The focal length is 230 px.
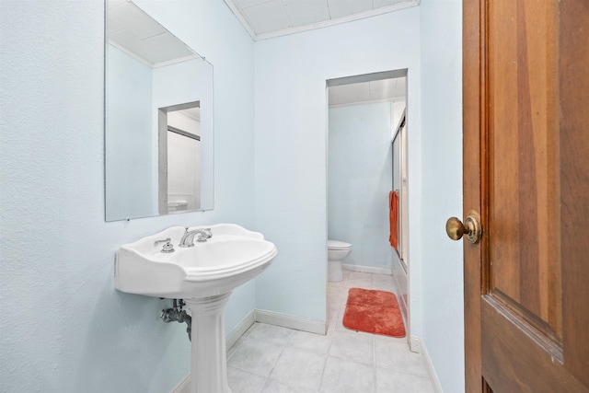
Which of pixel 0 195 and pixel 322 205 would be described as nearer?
pixel 0 195

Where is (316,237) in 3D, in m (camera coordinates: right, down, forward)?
(0.16, 0.31, 1.72)

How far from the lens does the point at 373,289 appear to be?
2.45 metres

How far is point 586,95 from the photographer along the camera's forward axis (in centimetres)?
24

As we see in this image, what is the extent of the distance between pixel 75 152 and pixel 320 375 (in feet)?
5.10

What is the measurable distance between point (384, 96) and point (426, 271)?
7.31 ft

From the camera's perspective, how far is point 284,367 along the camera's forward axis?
1.37m

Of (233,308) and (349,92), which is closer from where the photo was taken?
(233,308)

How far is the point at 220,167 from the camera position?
148 centimetres

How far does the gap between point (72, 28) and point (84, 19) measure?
6 centimetres

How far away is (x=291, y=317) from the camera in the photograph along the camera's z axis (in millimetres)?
1764

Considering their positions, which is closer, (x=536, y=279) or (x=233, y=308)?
(x=536, y=279)

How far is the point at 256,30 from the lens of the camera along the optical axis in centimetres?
179

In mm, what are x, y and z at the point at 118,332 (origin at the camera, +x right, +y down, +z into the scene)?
(-669, 517, 875)

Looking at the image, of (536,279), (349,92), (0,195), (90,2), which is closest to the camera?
(536,279)

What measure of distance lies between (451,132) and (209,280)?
1.12m

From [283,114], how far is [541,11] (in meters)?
1.57

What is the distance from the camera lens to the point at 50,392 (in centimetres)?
68

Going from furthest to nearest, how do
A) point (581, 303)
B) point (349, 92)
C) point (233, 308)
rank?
point (349, 92)
point (233, 308)
point (581, 303)

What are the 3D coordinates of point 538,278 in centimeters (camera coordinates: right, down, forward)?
(34, 12, 32)

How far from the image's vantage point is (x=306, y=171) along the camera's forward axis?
1729mm

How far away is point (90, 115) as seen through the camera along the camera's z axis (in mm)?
800

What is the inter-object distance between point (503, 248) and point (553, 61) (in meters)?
0.28
